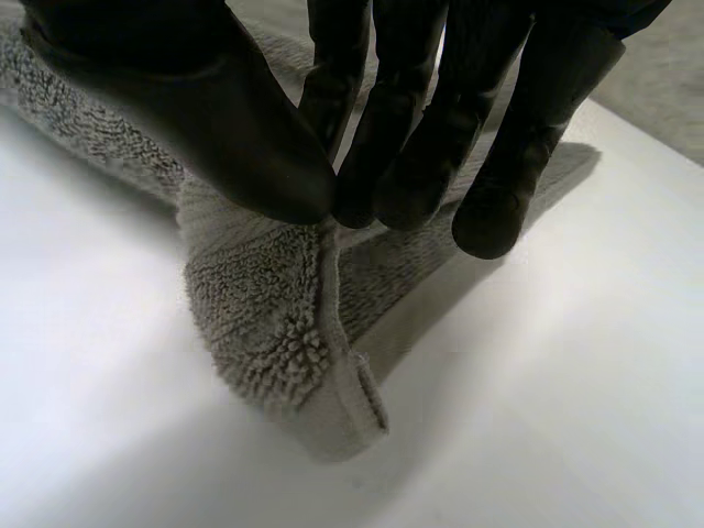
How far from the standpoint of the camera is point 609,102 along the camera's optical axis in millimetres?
571

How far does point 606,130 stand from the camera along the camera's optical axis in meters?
0.510

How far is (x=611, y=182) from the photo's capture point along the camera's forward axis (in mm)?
420

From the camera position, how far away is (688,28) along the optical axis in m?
0.496

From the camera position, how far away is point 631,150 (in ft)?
1.588

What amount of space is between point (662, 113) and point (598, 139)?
0.131 meters

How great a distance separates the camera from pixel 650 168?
0.465 metres

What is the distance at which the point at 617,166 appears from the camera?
44.6cm

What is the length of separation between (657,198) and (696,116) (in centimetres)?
18.5

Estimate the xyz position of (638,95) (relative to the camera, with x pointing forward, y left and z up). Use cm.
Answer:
(54.8, -37.1, 21.1)

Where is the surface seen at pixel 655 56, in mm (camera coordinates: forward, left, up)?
(524, -375, 249)

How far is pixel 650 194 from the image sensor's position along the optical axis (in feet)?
1.396

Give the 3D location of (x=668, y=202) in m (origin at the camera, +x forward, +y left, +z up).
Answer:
(0.423, -0.316, 0.057)

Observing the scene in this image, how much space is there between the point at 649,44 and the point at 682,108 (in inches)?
3.45

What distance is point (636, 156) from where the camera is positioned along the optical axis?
18.69 inches
